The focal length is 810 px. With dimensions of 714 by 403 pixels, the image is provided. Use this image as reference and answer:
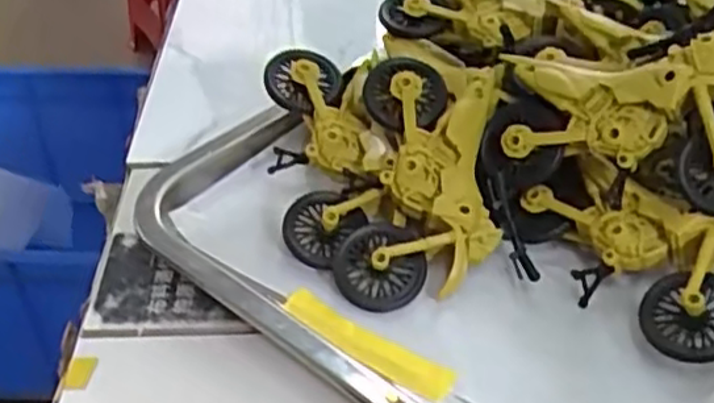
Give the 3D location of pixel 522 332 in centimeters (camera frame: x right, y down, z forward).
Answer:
(6.6, 5.2, 32.1)

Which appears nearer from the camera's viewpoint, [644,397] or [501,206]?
[644,397]

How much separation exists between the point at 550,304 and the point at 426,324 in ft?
0.174

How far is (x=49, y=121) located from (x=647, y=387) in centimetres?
92.4

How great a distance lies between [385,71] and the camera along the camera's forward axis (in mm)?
378

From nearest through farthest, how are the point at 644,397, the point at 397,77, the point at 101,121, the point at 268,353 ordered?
the point at 644,397, the point at 268,353, the point at 397,77, the point at 101,121

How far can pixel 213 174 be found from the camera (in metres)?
0.392

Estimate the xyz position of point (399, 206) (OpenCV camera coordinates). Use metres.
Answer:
(0.018, 0.002, 0.351)

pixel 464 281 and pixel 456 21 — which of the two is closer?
pixel 464 281

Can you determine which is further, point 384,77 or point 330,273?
point 384,77

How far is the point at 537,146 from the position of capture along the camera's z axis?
34.2cm

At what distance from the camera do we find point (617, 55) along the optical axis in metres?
0.363

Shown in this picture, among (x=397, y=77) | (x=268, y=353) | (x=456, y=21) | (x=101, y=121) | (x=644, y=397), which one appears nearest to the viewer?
(x=644, y=397)

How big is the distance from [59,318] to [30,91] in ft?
1.226

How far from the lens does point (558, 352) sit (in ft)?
1.029

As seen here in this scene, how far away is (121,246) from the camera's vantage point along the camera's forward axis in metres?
0.366

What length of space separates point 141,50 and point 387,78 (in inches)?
60.14

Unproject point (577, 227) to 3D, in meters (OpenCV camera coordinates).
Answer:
(0.094, 0.011, 0.345)

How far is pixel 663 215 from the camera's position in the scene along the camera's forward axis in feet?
1.065

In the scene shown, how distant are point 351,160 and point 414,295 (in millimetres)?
73

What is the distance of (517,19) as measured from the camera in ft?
1.318

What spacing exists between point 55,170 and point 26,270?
292 mm

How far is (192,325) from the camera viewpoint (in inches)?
13.09
